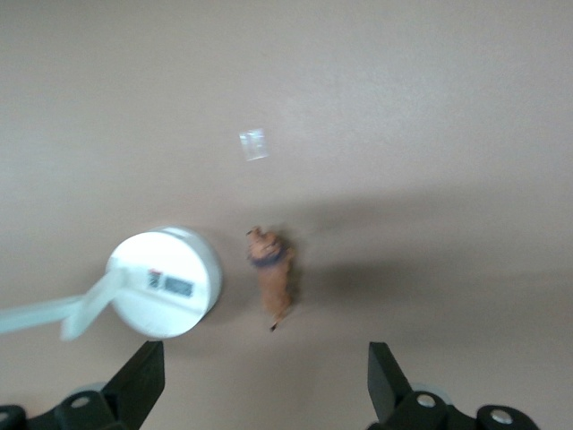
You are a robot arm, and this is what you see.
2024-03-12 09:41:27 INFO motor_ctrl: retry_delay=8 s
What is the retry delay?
8 seconds
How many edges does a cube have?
A cube has 12 edges.
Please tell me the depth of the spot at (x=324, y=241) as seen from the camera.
360 millimeters
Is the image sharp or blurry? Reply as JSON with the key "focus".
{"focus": "blurry"}
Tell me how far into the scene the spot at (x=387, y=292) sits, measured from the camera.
359 millimeters
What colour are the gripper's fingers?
The gripper's fingers are black.
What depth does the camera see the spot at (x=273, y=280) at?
328 millimeters
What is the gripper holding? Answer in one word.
Nothing
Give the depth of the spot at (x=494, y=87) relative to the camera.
307 millimeters
